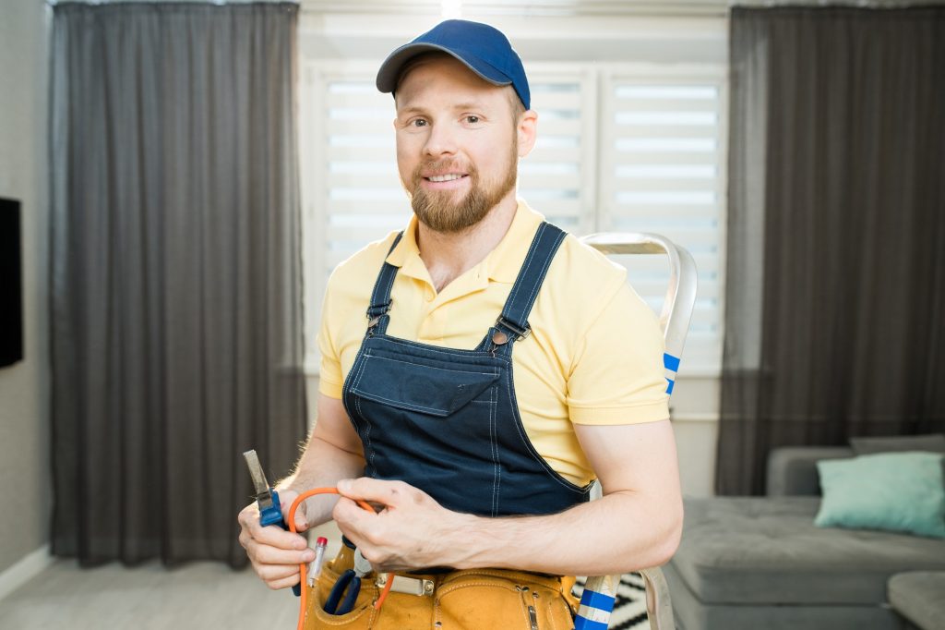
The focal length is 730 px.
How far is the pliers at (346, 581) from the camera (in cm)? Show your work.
Edge pixels: (359, 555), (331, 614)
Physical size across the line of sight ≈ 10.3 cm
Apparent size = √((359 − 331)² + (614 − 555)²) = 65 px
Distance from the camera = focal length × physical size ÷ apparent size = 730 × 10.3 ÷ 65 = 115.7 cm
